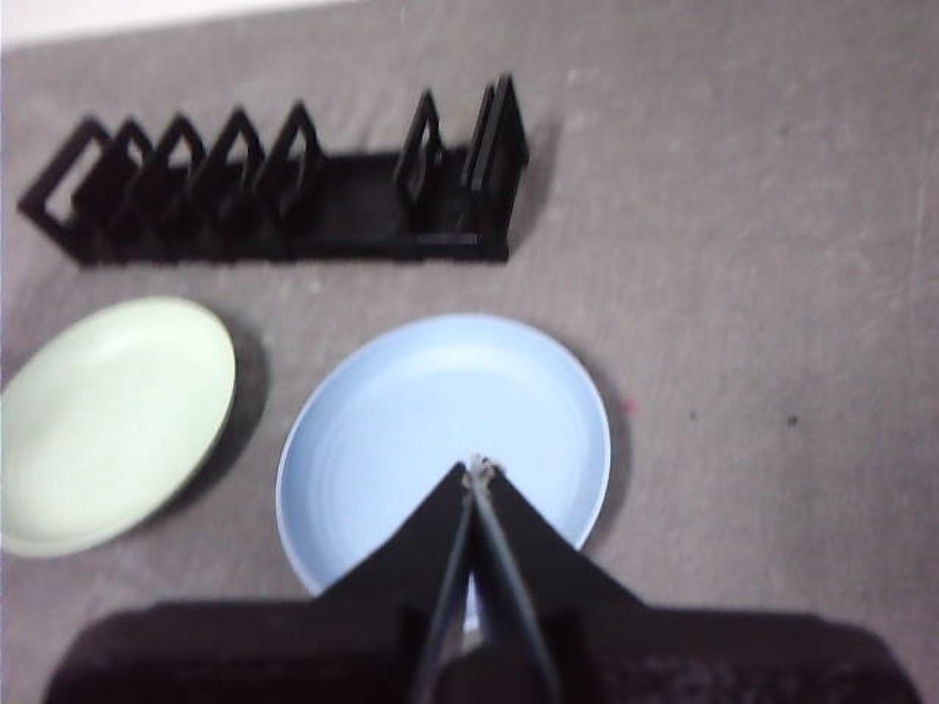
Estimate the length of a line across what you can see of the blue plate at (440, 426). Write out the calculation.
Physical size ≈ 20.0 cm
Edge pixels: (277, 473), (607, 415)
Size in the image = sqrt((607 - 277)^2 + (473 - 415)^2) = 335 px
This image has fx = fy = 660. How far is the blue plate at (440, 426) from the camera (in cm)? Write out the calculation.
Depth = focal length * physical size / size in the image = 660 * 20.0 / 335 = 39.4 cm
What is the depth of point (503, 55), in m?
0.63
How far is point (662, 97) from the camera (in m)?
0.54
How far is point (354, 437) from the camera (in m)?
0.43
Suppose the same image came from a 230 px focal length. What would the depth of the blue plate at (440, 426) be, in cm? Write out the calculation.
Depth = focal length * physical size / size in the image = 230 * 20.0 / 335 = 13.7 cm
